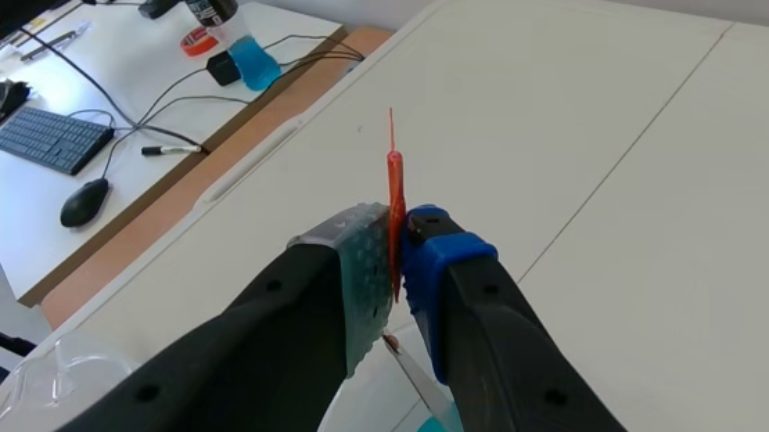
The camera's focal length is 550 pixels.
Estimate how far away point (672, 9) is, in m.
0.551
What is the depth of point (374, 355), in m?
0.299
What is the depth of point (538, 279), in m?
0.296
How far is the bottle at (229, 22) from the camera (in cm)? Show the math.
Physical size ≈ 6.0 cm
Edges: (212, 34), (242, 14)
Size in pixels = sqrt((242 - 212)^2 + (34 - 14)^2) = 36 px
Depth = focal length * physical size / size in pixels = 550 * 6.0 / 36 = 91.7 cm
